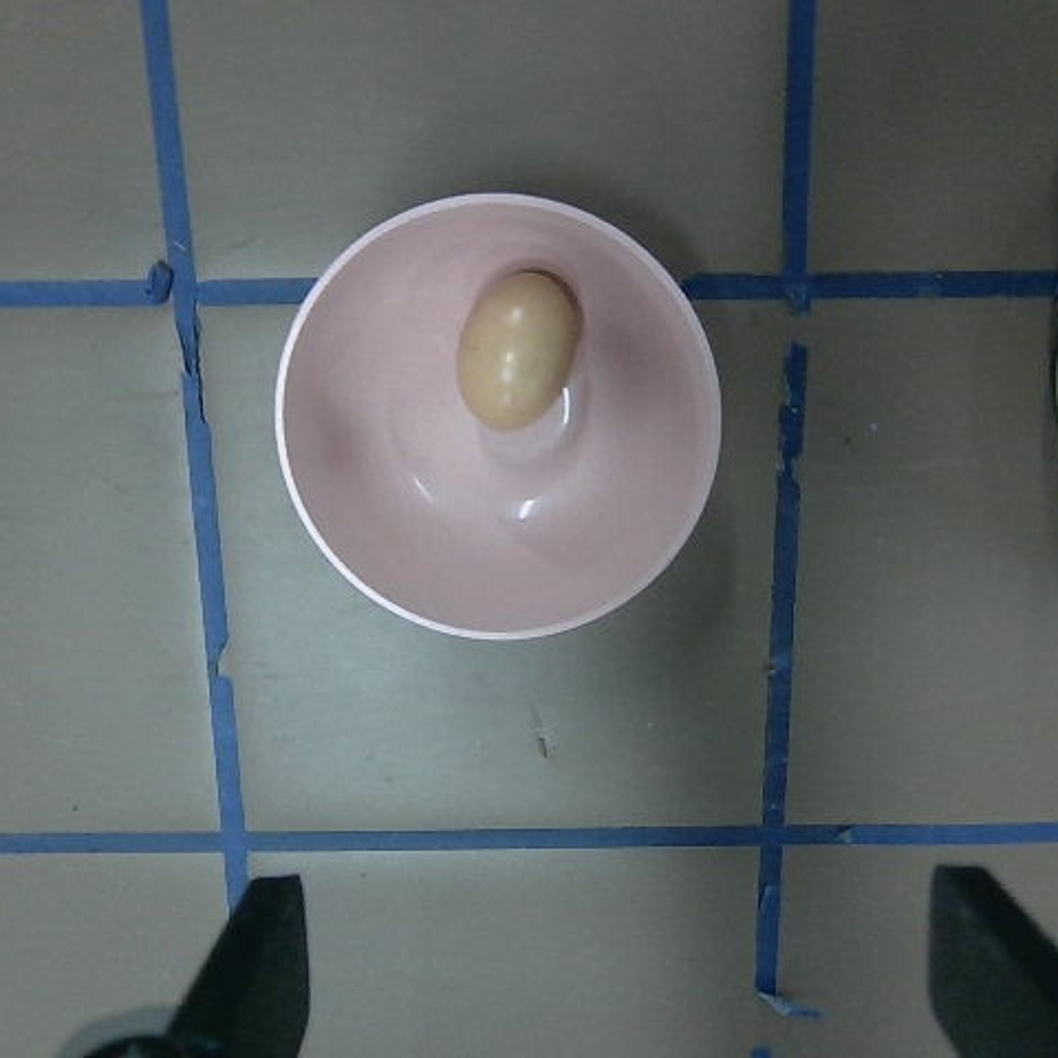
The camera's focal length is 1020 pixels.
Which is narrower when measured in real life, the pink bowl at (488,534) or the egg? egg
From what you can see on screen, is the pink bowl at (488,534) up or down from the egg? down
